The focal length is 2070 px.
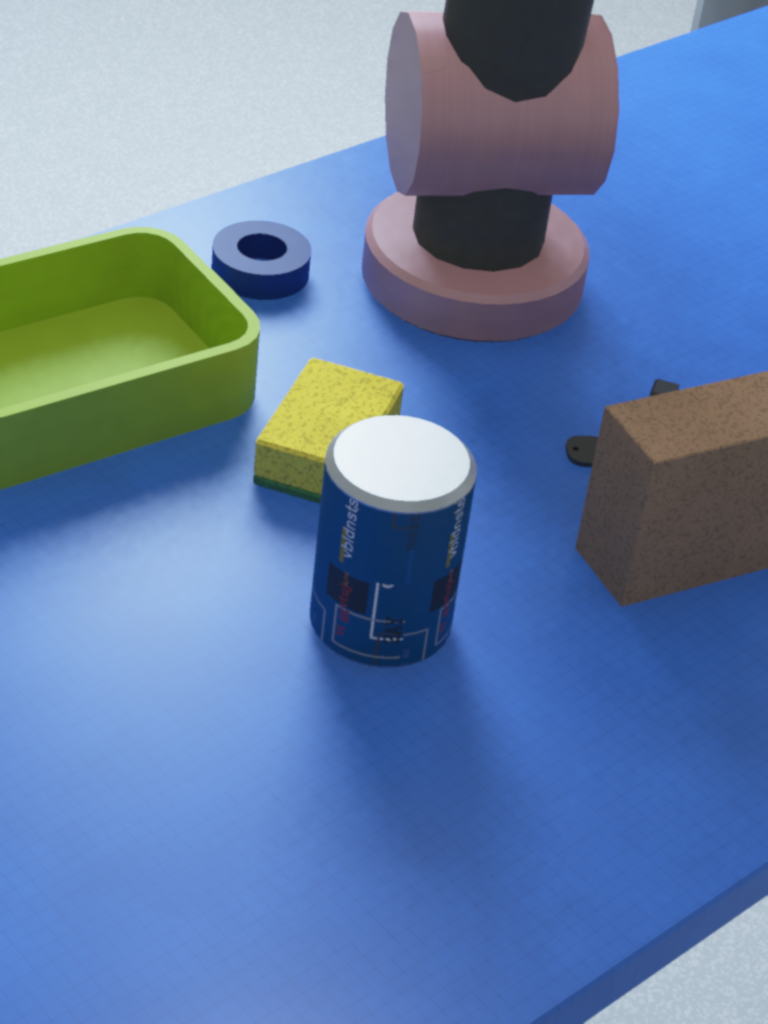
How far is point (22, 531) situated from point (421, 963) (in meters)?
0.341

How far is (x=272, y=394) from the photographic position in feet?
3.982

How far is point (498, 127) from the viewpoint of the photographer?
119.7cm

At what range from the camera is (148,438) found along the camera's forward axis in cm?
116.3

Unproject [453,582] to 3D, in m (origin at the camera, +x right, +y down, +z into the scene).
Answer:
(0.035, 0.035, 1.028)

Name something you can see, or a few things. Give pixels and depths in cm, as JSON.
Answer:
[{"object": "sponge", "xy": [316, 422], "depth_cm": 114.5}]

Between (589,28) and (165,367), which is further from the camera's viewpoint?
(589,28)

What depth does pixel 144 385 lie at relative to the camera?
1.137 metres

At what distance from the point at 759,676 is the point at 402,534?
217mm

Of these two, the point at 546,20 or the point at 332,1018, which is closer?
the point at 332,1018

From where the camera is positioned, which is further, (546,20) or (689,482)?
(546,20)

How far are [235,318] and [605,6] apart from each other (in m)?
2.426

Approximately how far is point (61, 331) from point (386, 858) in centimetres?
43.7

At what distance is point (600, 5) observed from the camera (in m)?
3.464

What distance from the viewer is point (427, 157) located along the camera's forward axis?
1.200m

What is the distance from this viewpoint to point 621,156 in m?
1.472

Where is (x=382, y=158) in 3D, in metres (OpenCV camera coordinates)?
(-0.001, -0.246, 1.436)

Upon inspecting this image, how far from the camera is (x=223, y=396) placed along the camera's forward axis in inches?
46.33
